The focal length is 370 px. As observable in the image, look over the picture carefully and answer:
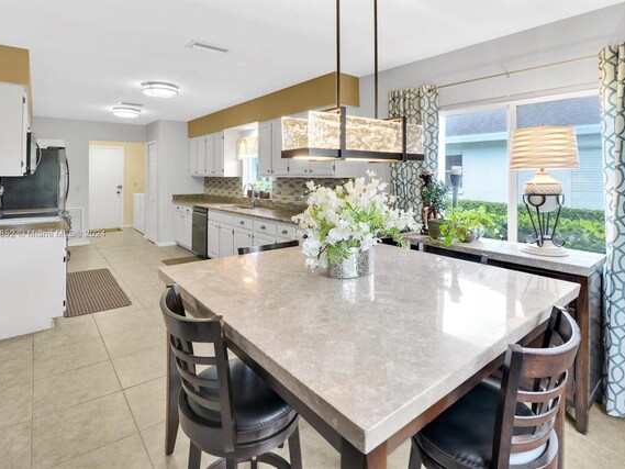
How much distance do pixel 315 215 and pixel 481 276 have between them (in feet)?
2.82

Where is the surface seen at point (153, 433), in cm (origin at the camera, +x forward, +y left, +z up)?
(206, 87, -109)

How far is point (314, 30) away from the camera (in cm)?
291

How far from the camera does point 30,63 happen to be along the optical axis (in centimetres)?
379

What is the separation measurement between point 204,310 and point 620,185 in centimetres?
251

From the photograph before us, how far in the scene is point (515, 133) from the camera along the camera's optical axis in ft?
8.04

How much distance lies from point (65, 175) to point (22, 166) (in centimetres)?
243

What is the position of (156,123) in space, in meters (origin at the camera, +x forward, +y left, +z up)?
(7.31, 3.04, 2.16)

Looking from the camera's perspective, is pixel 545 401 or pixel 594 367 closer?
pixel 545 401

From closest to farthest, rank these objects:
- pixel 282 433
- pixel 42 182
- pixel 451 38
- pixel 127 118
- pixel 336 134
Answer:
pixel 282 433
pixel 336 134
pixel 451 38
pixel 42 182
pixel 127 118

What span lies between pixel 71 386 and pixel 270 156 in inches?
135

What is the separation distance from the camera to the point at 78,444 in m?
1.96

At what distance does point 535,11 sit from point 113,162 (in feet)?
31.0

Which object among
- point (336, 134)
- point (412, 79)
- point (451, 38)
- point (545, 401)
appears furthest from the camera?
point (412, 79)

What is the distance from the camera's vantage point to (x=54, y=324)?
352 centimetres

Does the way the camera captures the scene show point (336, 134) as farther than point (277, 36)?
No

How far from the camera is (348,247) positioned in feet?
5.56

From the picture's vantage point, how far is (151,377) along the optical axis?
2.63 meters

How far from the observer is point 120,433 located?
2.05 metres

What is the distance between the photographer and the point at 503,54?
2.95m

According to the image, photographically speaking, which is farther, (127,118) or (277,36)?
(127,118)

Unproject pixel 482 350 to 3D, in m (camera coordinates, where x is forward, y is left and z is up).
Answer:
(1.01, -0.47, -0.32)

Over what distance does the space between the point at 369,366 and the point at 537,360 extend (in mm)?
420
